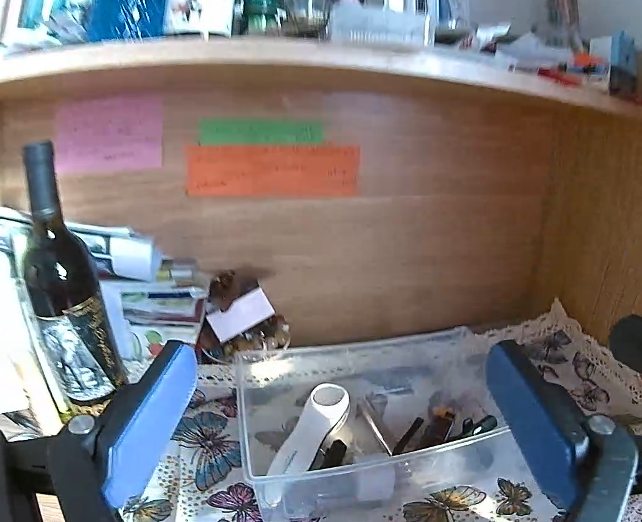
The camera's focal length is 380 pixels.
Of the pair the wooden back wall at <405, 248> and the thin metal rod at <377, 426>, the one farther out is the wooden back wall.
The estimated depth of the dark bottle at <62, 298> from the camera is ten inches.
The actual distance between the point at <564, 220> and the dark bottle at <62, 298> is close to twenty-four inches.
The real-world distance between the white handle at <314, 429> and the crowded shelf at <280, 58> is approximately twelve inches.
